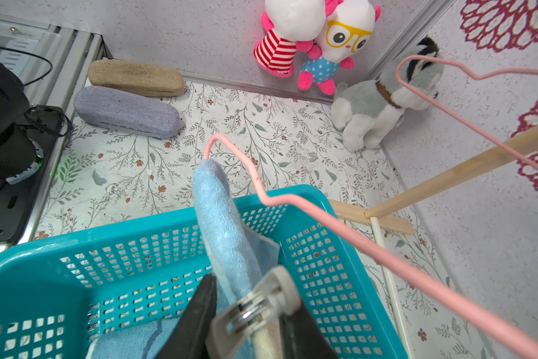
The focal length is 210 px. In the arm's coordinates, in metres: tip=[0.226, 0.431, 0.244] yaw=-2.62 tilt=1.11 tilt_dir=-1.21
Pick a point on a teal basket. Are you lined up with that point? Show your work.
Teal basket: pixel (111, 240)
Where the gripper would land if it went straight down: (247, 287)
Offset right in the image ~ -0.094 m
Offset up in the image ~ 0.047 m
Image right, in the arm's axes = (cos(yaw), sin(yaw)) = (cos(-2.62), sin(-2.62)) = (-0.867, -0.498)
Image up, in the arm's axes = (-sin(yaw), cos(yaw)) = (0.498, -0.867)
Move = offset right * image right + offset up * image up = -0.094 * (-0.867, -0.498) + 0.047 * (0.498, -0.867) = (0.105, 0.006) m
Target = tip + move = (0.226, 0.431) + (0.105, 0.006) = (0.331, 0.437) m
Distance to move = sqrt(0.105**2 + 0.006**2) = 0.105 m
Lined up (within 0.02 m)? 0.105 >= 0.02, so no
